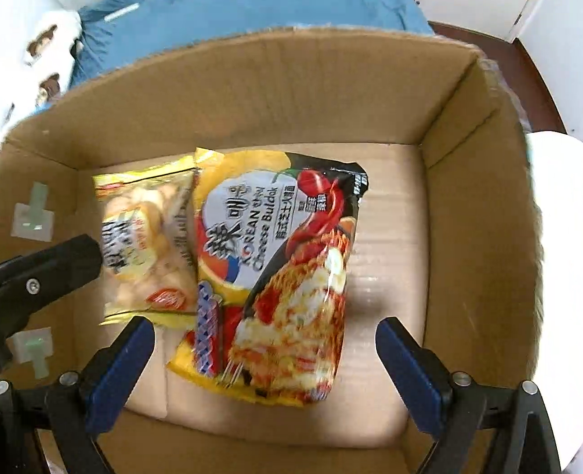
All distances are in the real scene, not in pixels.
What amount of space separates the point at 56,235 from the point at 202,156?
6.13 inches

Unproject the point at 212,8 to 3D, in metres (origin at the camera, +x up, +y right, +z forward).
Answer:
(0.764, -0.239, 0.666)

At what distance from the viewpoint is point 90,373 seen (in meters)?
0.06

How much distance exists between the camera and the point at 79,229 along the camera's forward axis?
19.9 centimetres

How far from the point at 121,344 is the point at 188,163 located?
0.13 m

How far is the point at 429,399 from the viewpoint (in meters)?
0.06

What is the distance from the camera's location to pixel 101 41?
2.220ft

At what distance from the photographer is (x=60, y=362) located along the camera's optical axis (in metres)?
0.17

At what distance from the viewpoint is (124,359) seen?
7.5 cm

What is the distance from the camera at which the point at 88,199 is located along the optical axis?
200 mm

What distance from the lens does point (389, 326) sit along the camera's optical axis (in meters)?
0.10

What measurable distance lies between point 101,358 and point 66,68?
1.10m

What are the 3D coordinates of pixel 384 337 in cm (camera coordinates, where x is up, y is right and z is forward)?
(-4.0, 3.8, 10.3)

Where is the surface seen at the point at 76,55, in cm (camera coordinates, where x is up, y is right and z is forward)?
(68.3, -76.6, 62.5)

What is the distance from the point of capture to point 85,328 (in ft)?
0.63
